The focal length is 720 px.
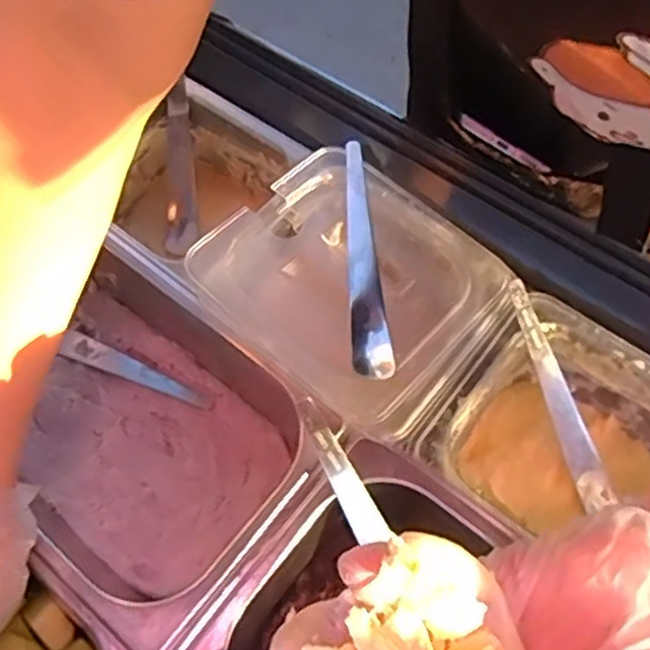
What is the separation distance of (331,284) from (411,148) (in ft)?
0.454

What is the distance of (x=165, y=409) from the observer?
1.764 ft

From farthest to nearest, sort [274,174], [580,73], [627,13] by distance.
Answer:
[274,174], [580,73], [627,13]

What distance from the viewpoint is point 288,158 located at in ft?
1.859

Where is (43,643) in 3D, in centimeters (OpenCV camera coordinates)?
(-17.3, 19.3, 45.7)

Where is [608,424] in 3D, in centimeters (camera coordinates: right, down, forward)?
(19.8, 6.8, 51.8)

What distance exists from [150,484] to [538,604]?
30.4cm

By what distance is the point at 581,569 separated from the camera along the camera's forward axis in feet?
0.932

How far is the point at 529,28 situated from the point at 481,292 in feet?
0.769

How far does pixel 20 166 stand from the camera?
29.3 cm

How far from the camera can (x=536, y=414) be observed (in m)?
0.530

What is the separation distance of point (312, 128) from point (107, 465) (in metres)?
0.297

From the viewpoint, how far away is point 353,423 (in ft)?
1.473

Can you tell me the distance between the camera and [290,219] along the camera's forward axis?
1.750 ft

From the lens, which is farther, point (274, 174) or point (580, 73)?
point (274, 174)

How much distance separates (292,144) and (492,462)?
0.920 ft

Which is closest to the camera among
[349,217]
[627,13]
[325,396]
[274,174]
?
[627,13]

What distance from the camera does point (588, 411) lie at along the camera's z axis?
0.531 meters

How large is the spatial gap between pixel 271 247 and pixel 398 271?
0.309ft

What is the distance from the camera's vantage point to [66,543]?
1.583 feet

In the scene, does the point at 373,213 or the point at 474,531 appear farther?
the point at 373,213

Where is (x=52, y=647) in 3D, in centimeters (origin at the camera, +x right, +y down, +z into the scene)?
(-16.8, 19.7, 45.9)
